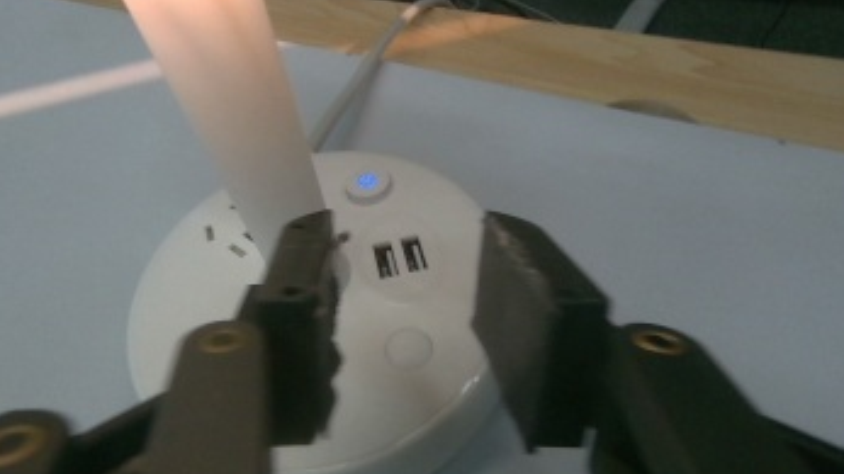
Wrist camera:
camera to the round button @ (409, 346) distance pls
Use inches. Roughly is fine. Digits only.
5

